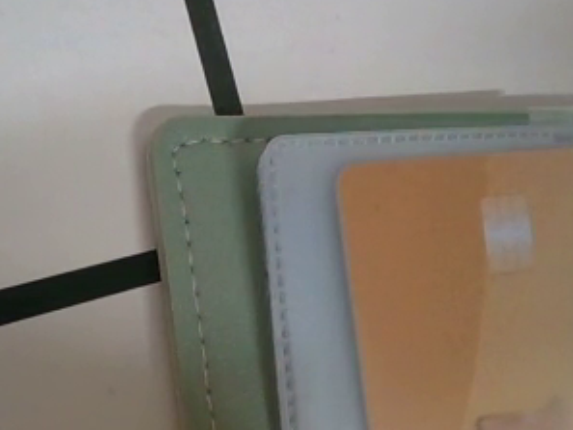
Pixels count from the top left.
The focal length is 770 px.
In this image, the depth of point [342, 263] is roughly 9.7 cm.
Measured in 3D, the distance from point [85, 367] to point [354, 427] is 3.4 cm.
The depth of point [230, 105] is 10.1 cm.
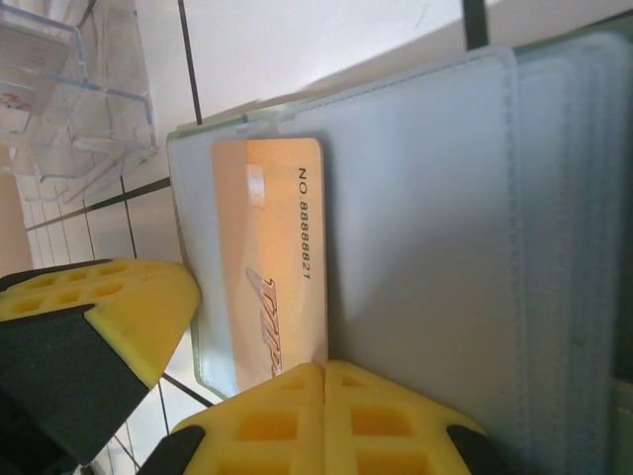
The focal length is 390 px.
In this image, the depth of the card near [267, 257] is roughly 10.4 cm.
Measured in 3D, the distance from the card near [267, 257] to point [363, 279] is 3.0 cm.
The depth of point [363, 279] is 8.5 cm.
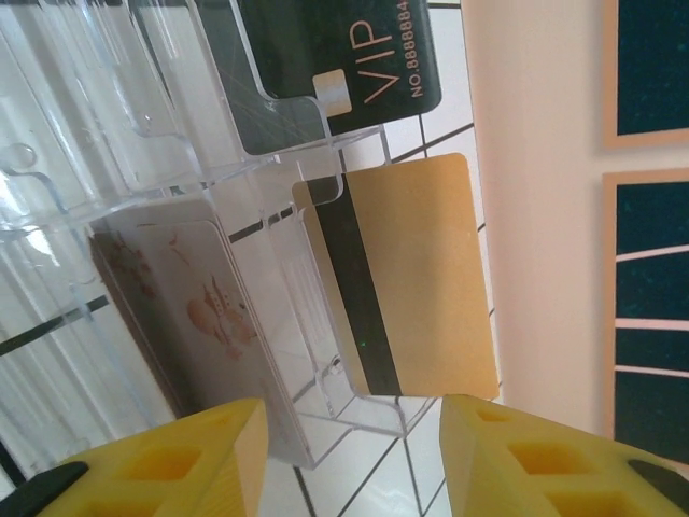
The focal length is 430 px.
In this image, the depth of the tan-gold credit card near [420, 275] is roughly 13.3 cm.
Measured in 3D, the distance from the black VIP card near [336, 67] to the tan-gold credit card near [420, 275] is 6.5 cm.
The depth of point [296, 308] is 23.4 cm.
